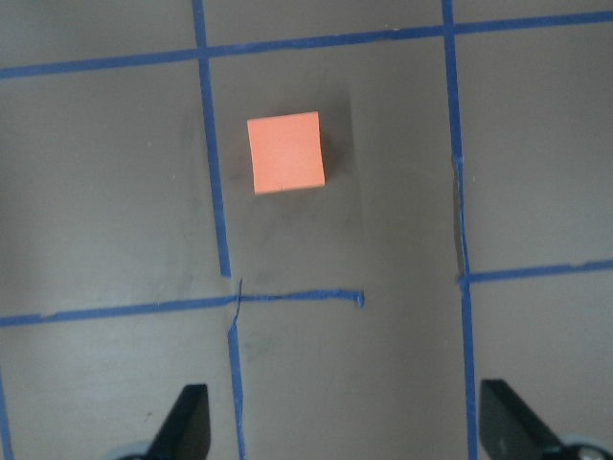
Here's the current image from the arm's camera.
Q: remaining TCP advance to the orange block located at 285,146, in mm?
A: Something like 227mm.
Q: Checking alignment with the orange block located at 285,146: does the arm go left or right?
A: Confirmed: left.
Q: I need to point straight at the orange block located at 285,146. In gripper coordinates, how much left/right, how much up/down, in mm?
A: Move the gripper 33mm left and 107mm up.
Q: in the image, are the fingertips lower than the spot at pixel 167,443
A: No.
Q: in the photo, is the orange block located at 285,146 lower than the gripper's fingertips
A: No.
